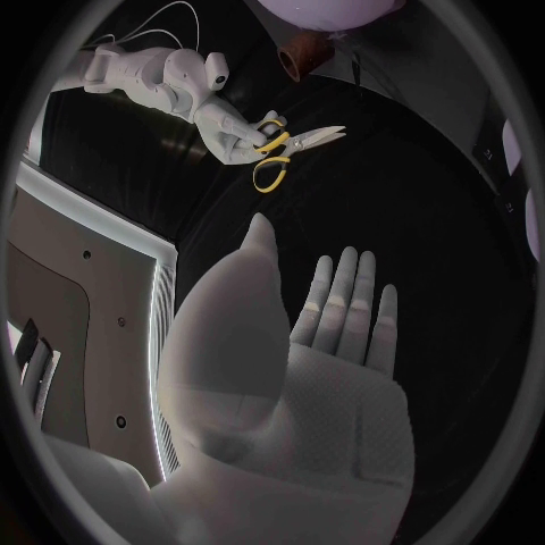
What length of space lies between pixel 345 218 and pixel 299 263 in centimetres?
21.6

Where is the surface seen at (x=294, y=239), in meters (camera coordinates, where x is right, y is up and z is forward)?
(0.083, 0.108, 0.605)

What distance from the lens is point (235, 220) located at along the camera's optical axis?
0.89m

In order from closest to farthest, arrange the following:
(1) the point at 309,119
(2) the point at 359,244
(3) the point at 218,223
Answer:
(2) the point at 359,244
(1) the point at 309,119
(3) the point at 218,223

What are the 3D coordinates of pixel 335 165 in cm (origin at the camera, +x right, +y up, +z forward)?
(25.6, 35.8, 55.1)

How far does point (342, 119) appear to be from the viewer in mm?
568

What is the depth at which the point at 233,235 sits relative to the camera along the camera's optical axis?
869mm

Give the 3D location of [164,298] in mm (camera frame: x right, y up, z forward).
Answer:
(-977, -181, 1162)

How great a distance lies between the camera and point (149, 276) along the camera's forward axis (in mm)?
1120

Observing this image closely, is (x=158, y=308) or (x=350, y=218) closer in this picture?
(x=350, y=218)

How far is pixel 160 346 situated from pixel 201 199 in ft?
3.58

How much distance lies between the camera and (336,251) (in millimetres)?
492

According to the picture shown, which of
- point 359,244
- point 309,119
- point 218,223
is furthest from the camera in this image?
point 218,223

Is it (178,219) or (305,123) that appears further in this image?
(178,219)

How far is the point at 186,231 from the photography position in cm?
136.7

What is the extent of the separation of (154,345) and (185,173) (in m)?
1.15

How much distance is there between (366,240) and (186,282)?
4.123 ft

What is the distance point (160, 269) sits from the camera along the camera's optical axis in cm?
122.4

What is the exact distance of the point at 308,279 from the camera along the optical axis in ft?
1.76

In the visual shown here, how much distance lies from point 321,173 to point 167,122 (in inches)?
42.58

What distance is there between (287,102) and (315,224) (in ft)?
2.71

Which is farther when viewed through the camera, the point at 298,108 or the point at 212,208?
the point at 212,208

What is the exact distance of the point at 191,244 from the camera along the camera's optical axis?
4.096 ft
